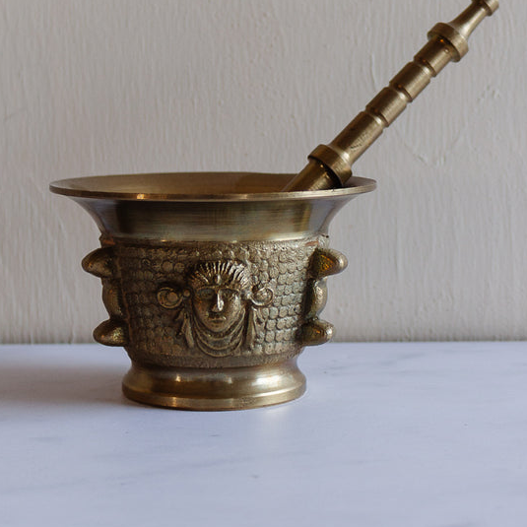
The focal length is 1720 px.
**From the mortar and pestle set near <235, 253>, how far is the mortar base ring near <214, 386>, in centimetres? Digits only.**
5.2

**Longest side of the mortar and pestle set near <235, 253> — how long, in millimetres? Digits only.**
188

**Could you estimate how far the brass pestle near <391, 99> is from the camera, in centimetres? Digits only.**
65.1

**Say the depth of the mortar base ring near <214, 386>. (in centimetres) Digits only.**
61.8

